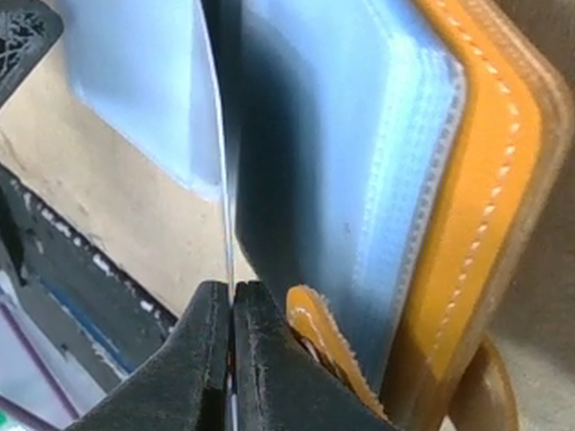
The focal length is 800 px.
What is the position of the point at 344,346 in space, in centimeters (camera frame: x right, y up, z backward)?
(0.7, -1.8, -10.8)

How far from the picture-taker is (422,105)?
0.089 m

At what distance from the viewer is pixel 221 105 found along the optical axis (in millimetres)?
156

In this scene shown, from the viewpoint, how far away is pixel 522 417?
0.492ft

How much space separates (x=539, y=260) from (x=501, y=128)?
0.159ft

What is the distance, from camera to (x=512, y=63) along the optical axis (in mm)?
83

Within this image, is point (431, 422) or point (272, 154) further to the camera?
point (272, 154)

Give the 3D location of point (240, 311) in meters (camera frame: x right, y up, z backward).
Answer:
(-0.008, -0.015, -0.125)

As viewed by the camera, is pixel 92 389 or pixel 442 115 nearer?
pixel 442 115

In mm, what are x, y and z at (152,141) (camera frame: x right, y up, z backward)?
(-33, 18, -190)

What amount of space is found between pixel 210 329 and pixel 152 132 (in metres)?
0.086

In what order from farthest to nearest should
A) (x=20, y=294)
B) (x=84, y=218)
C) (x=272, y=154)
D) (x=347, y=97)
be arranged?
(x=20, y=294) > (x=84, y=218) > (x=272, y=154) > (x=347, y=97)

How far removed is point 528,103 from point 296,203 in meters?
0.056

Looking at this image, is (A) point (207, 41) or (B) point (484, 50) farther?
(A) point (207, 41)

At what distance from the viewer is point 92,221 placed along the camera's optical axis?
1.039ft

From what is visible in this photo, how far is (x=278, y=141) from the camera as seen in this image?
5.37 inches

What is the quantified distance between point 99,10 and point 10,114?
175mm

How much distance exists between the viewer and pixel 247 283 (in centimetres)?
13.8

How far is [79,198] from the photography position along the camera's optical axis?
31.4cm

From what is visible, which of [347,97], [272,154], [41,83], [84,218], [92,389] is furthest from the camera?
[92,389]

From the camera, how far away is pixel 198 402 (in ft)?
0.285
